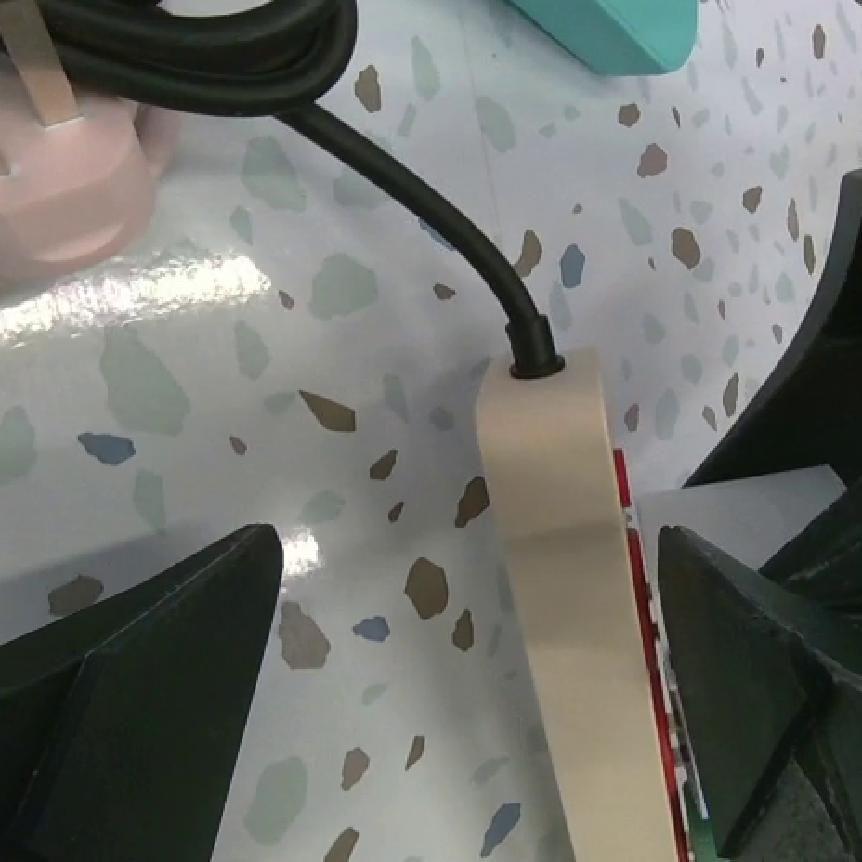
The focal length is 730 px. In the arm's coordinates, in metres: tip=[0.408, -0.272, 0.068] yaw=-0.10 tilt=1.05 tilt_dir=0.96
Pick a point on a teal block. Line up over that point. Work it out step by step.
Teal block: pixel (625, 21)
Where the gripper would land: (330, 516)
Error right in the picture: about 0.077 m
Error up in the picture: about 0.147 m
Picture right, in the arm's axes = (cos(yaw), sin(yaw)) = (cos(-0.10), sin(-0.10)) = (0.995, -0.100)
Picture up, in the arm's axes = (-sin(yaw), cos(yaw)) = (0.100, 0.995)
Move = error right * picture right + error up * picture up = 0.077 * (0.995, -0.100) + 0.147 * (0.100, 0.995) = (0.091, 0.139) m
Target = tip + move = (0.408, -0.272) + (0.091, 0.139) = (0.499, -0.133) m
Length of the move = sqrt(0.091^2 + 0.139^2) = 0.166 m
Lined up already (within 0.02 m)? 0.166 >= 0.02, so no
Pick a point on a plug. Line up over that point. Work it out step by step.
Plug: pixel (30, 173)
Where the gripper would land: (330, 516)
Error right in the picture: about -0.075 m
Error up in the picture: about 0.064 m
Picture right, in the arm's axes = (cos(yaw), sin(yaw)) = (cos(-0.10), sin(-0.10)) = (0.995, -0.100)
Picture up, in the arm's axes = (-sin(yaw), cos(yaw)) = (0.100, 0.995)
Move = error right * picture right + error up * picture up = -0.075 * (0.995, -0.100) + 0.064 * (0.100, 0.995) = (-0.068, 0.071) m
Target = tip + move = (0.408, -0.272) + (-0.068, 0.071) = (0.340, -0.201) m
Length of the move = sqrt((-0.068)^2 + 0.071^2) = 0.098 m
Lined up already (within 0.02 m)? 0.098 >= 0.02, so no
